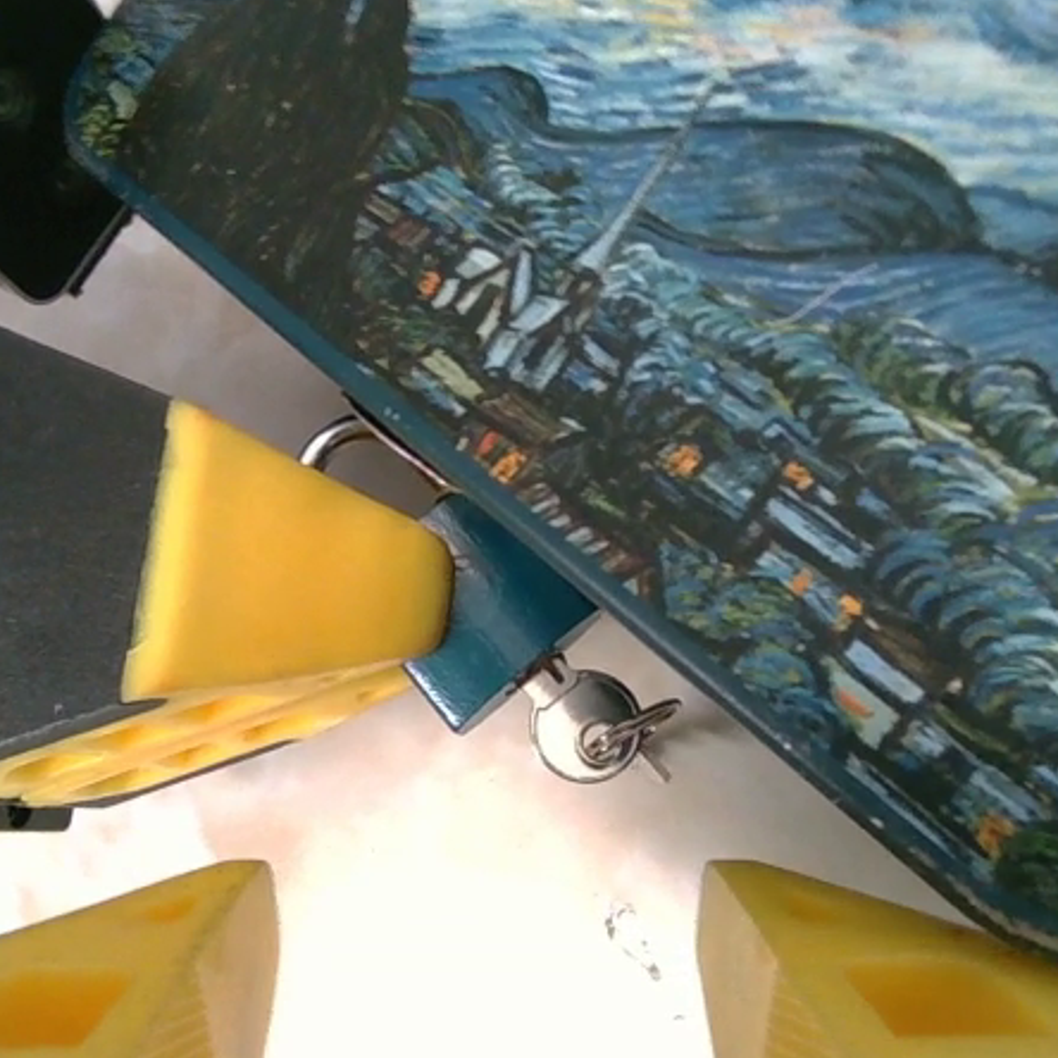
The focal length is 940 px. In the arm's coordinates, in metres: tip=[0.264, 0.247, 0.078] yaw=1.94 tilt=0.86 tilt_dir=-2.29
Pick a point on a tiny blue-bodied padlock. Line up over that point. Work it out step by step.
Tiny blue-bodied padlock: pixel (496, 635)
Where the gripper would land: (688, 874)
Gap right in the image ≈ -0.007 m
Gap up in the image ≈ 0.031 m
Image right, in the arm's axes = (cos(yaw), sin(yaw)) = (cos(1.94), sin(1.94)) = (-0.361, 0.933)
Image up, in the arm's axes = (-sin(yaw), cos(yaw)) = (-0.933, -0.361)
Move = gap right × image right + gap up × image up = -0.007 × (-0.361, 0.933) + 0.031 × (-0.933, -0.361) = (-0.026, -0.018) m
Target = tip + move = (0.264, 0.247) + (-0.026, -0.018) = (0.238, 0.229) m
Length of the move = √((-0.026)² + (-0.018)²) = 0.032 m
Lined up before moving (within 0.02 m)? 0.032 ≥ 0.02, so no
